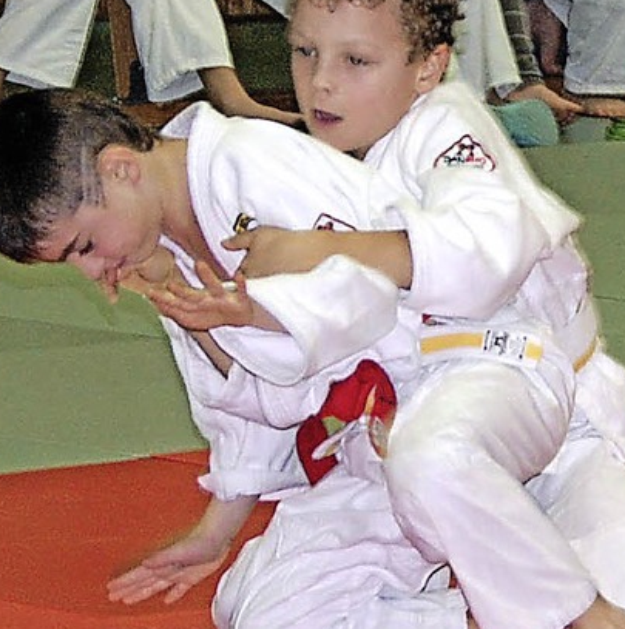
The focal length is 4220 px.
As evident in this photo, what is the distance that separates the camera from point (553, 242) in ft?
14.7

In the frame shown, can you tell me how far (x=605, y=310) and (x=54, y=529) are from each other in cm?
287

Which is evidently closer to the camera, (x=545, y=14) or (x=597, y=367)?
(x=597, y=367)

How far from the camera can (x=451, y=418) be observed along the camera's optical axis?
4.33 m

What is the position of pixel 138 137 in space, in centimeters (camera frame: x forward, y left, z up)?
(457, 19, 19)

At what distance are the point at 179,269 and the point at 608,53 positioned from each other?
372 inches

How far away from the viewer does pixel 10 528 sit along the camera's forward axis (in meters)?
5.72

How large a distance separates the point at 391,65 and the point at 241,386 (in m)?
0.41

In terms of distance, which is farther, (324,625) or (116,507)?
(116,507)

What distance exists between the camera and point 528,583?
14.0 ft

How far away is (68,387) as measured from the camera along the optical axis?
291 inches

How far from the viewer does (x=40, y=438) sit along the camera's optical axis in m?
6.71

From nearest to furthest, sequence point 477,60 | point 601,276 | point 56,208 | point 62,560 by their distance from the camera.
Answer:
point 56,208 → point 62,560 → point 601,276 → point 477,60

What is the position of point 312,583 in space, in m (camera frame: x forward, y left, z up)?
(4.69, 0.00, -0.30)

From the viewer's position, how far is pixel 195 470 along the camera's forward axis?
6.31m

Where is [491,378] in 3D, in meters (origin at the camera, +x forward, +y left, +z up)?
(4.49, -0.19, -0.07)

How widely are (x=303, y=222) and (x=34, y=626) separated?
0.73 meters

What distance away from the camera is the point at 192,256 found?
470 centimetres

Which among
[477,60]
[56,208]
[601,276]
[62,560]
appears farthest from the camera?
[477,60]

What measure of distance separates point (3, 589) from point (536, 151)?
7421mm

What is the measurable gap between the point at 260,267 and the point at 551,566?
0.43 metres

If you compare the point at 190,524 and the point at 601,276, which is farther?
the point at 601,276

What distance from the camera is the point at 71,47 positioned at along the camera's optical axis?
1238cm
